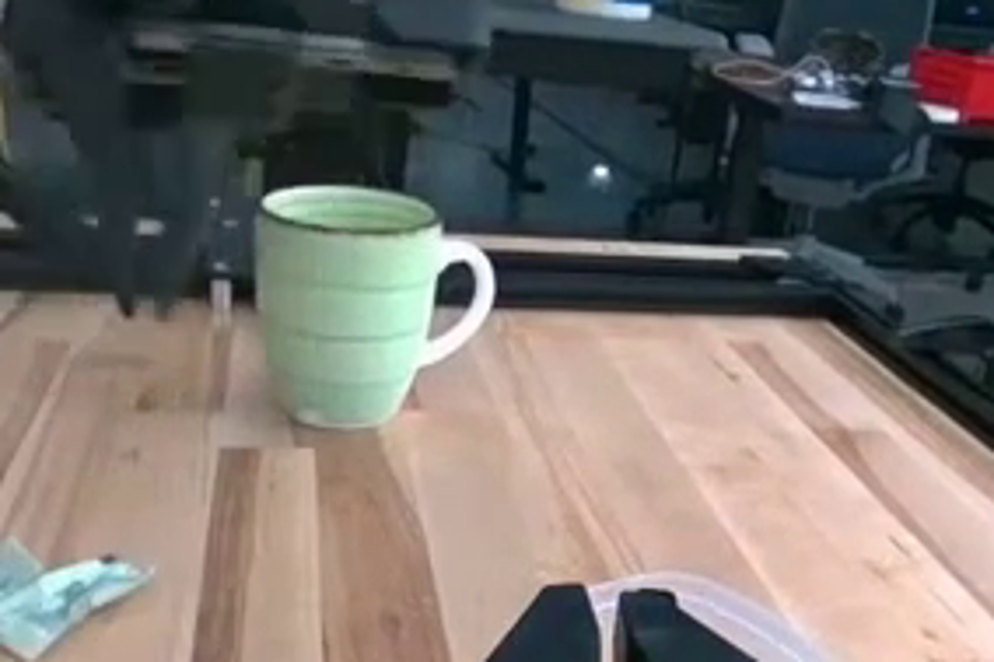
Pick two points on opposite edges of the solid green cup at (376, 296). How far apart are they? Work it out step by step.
Physical size ≈ 12.1 cm
Endpoints: (376, 190), (376, 425)
Size in the image = 425 - 190 = 235 px
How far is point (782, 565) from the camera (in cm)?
48.0
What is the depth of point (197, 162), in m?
0.306
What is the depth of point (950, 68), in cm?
273.3
